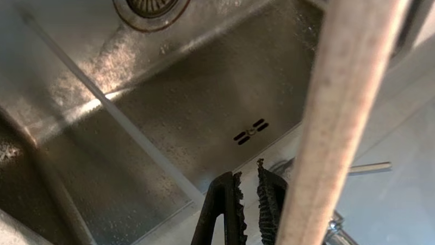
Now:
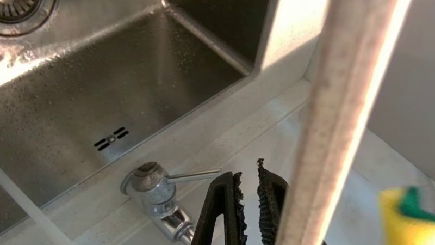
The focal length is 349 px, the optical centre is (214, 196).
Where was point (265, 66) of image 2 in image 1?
[417, 43]
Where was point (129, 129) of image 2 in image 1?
[268, 120]
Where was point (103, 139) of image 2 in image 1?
[242, 132]
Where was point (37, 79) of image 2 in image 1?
[172, 75]
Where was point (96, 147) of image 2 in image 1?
[236, 141]
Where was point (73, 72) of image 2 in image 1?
[206, 64]
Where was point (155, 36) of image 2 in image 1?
[286, 20]
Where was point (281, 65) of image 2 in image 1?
[434, 40]
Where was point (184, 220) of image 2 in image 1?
hidden
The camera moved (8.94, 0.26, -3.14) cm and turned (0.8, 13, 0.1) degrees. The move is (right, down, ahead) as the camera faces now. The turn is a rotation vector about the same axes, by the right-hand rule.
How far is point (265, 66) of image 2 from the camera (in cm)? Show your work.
Match in image 1: (417, 43)
Lens distortion: too large to triangulate
Depth: about 60.1 cm
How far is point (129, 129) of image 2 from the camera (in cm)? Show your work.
Match in image 1: (268, 120)
Lens distortion: small
Corrected for the turn = (268, 120) rotated by (-0.8, -13, -0.1) degrees = (188, 126)
Parallax in x = 188 - 129 = 59 px
Pixels from centre = 188 - 214 = -26 px
Depth = (focal length * move right - pixels from centre * move ahead) / parallax = (349 * 8.94 - (-26) * (-3.14)) / 59 = (3120.06 - 81.64) / 59 = 3038.42 / 59 = 51.5 cm
